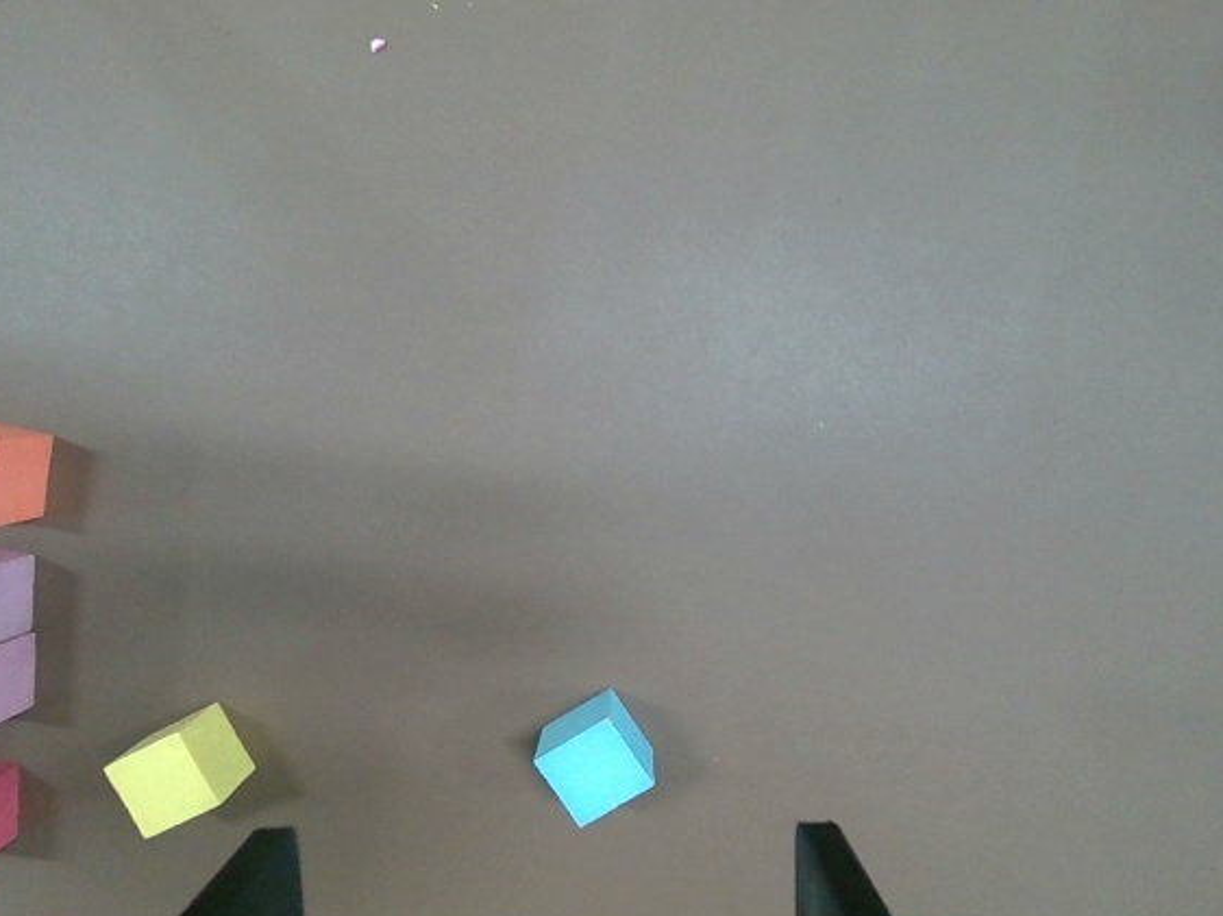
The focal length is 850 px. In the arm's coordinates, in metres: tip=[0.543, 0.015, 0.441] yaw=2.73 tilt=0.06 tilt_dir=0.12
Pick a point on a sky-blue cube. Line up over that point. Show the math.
Sky-blue cube: at (593, 760)
Going straight down, the gripper lands at: (618, 517)
Error right in the picture: about -0.017 m
Error up in the picture: about -0.158 m
Picture right, in the arm's axes = (cos(yaw), sin(yaw)) = (cos(2.73), sin(2.73)) = (-0.916, 0.400)
Picture up, in the arm's axes = (-sin(yaw), cos(yaw)) = (-0.400, -0.916)
Move = error right * picture right + error up * picture up = -0.017 * (-0.916, 0.400) + (-0.158) * (-0.400, -0.916) = (0.079, 0.138) m
Target = tip + move = (0.543, 0.015) + (0.079, 0.138) = (0.622, 0.153) m
Distance to move = sqrt(0.079^2 + 0.138^2) = 0.159 m
Lined up to begin with (within 0.02 m)? 0.159 >= 0.02, so no
